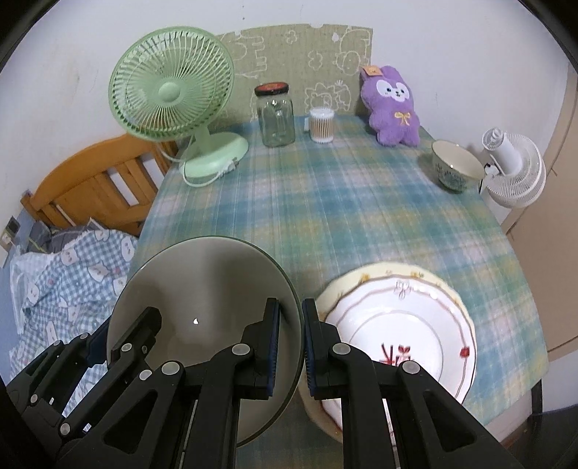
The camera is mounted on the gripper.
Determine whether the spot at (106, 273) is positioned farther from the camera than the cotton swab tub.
yep
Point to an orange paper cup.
not visible
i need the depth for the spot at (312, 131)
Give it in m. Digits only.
0.472
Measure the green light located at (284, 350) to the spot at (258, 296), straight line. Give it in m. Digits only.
no green light in view
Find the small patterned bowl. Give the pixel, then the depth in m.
(455, 169), 0.301 m
